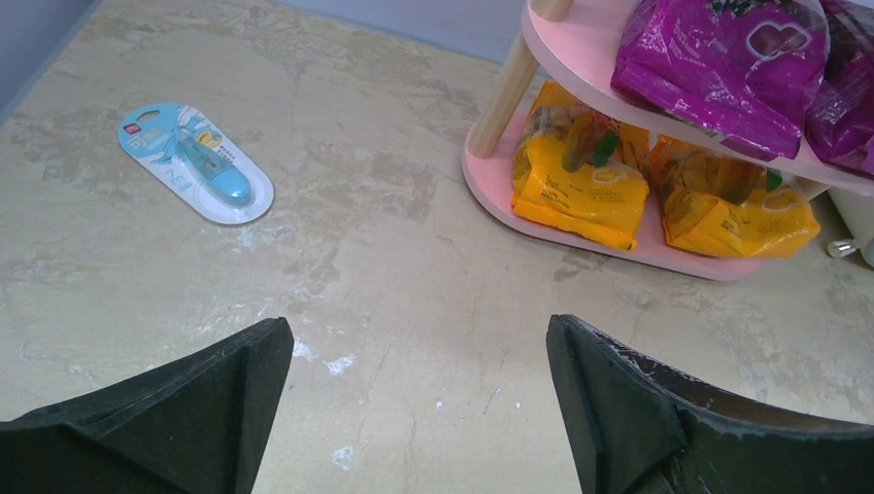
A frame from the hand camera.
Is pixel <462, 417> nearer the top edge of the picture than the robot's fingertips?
No.

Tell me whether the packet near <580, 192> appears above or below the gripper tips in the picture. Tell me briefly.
The packet near <580, 192> appears above the gripper tips in the picture.

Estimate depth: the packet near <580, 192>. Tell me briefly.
437mm from the camera.

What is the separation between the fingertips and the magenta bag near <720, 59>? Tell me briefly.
roughly 285mm

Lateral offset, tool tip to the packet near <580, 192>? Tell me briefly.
Close to 143mm to the right.

